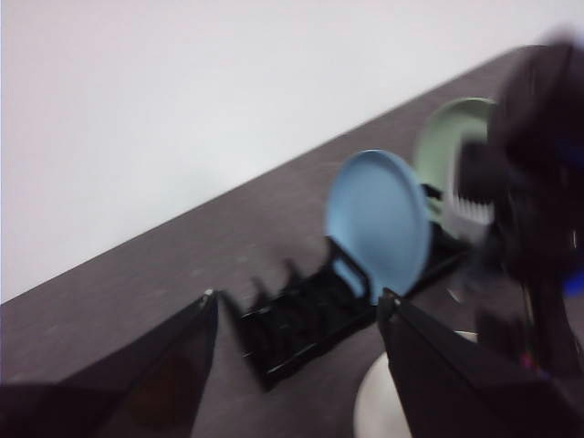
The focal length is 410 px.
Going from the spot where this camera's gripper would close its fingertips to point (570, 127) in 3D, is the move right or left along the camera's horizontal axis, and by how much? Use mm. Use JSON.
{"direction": "right", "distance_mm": 146}

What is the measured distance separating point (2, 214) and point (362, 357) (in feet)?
2.156

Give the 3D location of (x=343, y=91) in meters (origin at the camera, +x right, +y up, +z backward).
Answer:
(0.097, 0.277, -0.897)

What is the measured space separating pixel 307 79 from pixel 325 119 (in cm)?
10.1

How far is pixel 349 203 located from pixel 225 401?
308 mm

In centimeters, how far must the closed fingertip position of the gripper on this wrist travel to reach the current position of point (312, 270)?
51.8

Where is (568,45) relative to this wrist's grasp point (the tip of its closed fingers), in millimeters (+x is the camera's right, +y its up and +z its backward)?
(139, 117, -82)

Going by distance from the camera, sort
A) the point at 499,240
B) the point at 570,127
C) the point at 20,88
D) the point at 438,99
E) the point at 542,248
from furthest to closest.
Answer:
the point at 438,99, the point at 20,88, the point at 499,240, the point at 542,248, the point at 570,127

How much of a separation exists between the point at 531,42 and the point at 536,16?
0.205 ft

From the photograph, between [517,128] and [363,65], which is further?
[363,65]

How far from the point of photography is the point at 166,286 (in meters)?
0.711

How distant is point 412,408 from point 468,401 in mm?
30

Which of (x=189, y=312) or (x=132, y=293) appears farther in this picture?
(x=132, y=293)

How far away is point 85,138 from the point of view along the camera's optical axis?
72.2 centimetres

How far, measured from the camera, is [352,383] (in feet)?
1.605

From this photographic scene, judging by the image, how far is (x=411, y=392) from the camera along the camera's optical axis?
0.105 m

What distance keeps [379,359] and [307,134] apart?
0.564m

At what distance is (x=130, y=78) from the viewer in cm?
70.6

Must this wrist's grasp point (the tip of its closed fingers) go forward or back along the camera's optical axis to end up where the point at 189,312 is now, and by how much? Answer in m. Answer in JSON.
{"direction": "back", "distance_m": 0.021}

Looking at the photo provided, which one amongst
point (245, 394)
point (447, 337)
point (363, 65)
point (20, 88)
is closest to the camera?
point (447, 337)

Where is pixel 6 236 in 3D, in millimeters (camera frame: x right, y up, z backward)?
(-524, -31, -747)

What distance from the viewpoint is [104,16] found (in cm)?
64.7

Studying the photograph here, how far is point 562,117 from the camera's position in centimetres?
22.2

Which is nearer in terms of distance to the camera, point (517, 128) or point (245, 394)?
point (517, 128)

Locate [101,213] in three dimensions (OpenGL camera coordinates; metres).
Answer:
(-0.380, 0.011, -0.803)

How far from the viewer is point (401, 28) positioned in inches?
34.59

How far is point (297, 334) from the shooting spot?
540 millimetres
